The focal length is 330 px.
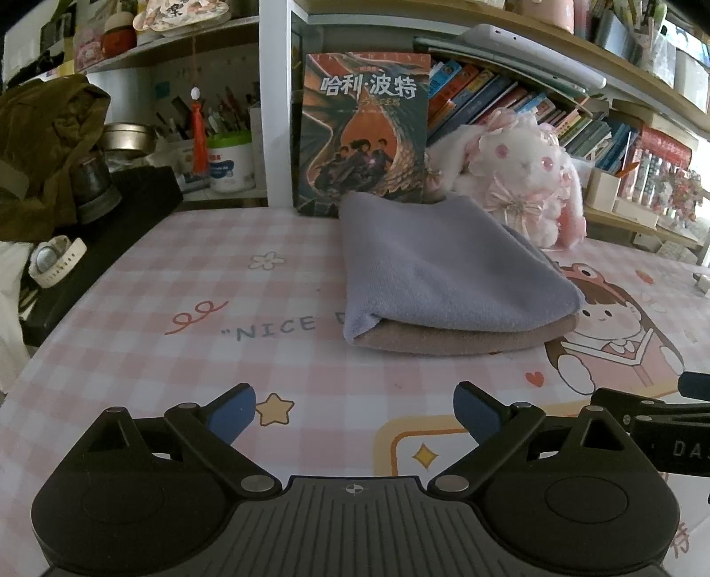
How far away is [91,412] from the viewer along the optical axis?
17.6cm

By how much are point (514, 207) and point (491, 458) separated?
385 mm

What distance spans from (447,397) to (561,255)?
0.312 metres

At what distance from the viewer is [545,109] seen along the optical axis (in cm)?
43.0

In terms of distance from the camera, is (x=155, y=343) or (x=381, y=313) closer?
(x=381, y=313)

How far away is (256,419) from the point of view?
0.630 ft

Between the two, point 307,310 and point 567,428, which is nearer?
point 567,428

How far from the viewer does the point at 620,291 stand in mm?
328

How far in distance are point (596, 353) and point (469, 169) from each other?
0.269 meters

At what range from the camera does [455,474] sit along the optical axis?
2.44 inches

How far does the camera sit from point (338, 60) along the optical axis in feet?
1.130

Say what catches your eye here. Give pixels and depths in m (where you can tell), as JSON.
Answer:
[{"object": "folded tan cloth", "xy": [465, 338], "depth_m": 0.232}, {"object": "folded lilac cloth", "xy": [443, 271], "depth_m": 0.238}, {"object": "white watch", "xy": [55, 259]}]

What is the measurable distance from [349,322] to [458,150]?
298 mm

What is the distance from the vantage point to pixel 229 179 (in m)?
0.496

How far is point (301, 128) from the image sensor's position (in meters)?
0.390

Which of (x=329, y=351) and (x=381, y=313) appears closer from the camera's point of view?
(x=381, y=313)

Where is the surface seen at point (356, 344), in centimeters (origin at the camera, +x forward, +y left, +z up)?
(22.3, -0.1, -2.6)

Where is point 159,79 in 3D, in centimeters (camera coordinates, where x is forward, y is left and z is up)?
(55.9, 48.1, 55.4)
